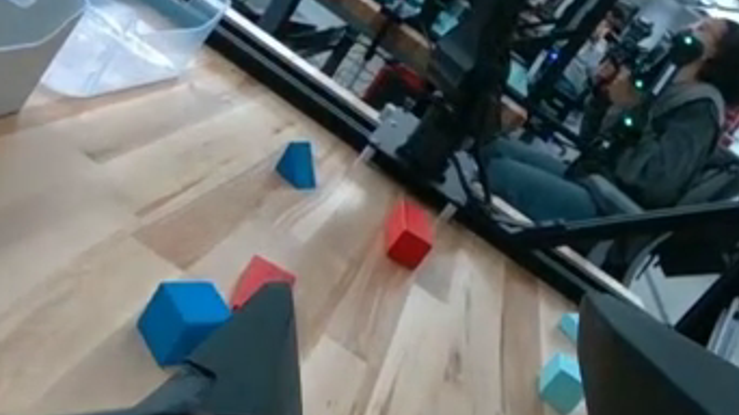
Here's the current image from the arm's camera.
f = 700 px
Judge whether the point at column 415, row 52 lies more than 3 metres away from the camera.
No.
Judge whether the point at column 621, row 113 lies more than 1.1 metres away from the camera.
Yes.
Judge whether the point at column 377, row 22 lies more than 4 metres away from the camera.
No.
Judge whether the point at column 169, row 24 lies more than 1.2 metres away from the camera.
No.
